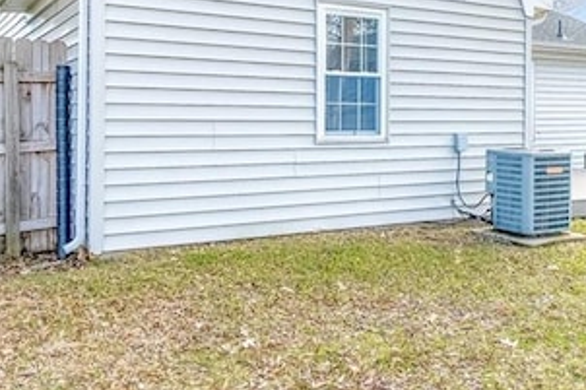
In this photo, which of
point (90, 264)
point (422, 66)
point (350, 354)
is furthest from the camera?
point (422, 66)

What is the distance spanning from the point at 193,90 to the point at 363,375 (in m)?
3.66

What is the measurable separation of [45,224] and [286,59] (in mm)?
2658

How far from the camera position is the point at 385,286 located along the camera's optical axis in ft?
16.7

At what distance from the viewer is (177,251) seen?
20.7 feet

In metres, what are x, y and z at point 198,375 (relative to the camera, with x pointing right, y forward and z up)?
(-0.44, 3.54, -0.87)

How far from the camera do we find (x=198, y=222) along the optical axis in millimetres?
6582

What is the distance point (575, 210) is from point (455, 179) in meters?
1.49

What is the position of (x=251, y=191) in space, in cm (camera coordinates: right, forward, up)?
(-39, 679, 5)

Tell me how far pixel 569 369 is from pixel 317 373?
4.17 feet

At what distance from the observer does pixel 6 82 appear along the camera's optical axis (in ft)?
20.1

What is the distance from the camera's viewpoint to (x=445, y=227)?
24.5 ft

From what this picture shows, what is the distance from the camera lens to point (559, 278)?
5.20 meters

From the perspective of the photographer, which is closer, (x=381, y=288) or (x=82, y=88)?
(x=381, y=288)

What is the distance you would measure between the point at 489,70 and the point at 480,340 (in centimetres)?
476

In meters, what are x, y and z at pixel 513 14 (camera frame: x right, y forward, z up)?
(2.67, 7.94, 2.18)

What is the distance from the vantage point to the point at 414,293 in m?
4.89

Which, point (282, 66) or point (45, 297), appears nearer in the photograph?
point (45, 297)

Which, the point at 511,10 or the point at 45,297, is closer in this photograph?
the point at 45,297

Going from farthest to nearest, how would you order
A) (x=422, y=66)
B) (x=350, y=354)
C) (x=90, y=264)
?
(x=422, y=66) → (x=90, y=264) → (x=350, y=354)

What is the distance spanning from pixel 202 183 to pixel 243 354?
295cm

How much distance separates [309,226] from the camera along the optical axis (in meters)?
7.12

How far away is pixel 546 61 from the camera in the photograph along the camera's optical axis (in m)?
12.0
